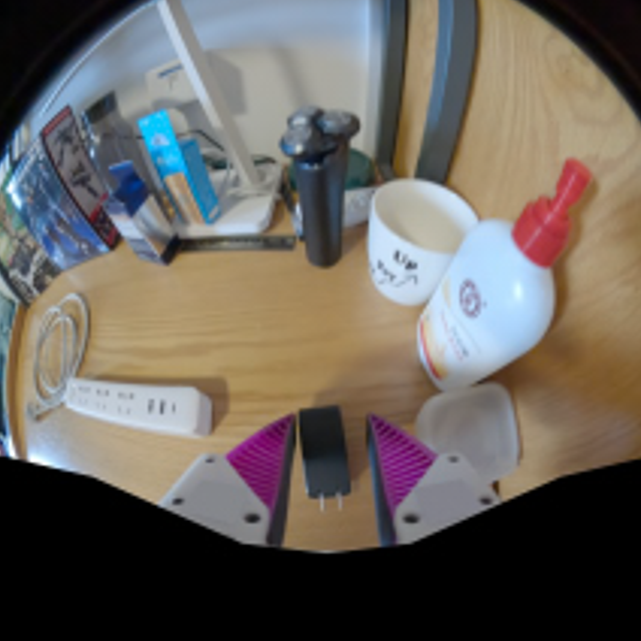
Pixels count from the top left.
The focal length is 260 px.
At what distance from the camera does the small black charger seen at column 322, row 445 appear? Around 163 millimeters
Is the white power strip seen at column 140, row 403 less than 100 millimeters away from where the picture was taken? No
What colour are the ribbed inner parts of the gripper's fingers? The ribbed parts are purple.
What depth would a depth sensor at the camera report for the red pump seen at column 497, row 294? Around 111 millimeters
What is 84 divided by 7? 12
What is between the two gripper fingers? A small black charger plug is between the gripper fingers.
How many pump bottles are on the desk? One
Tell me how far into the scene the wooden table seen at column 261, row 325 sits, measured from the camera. Around 254 millimeters
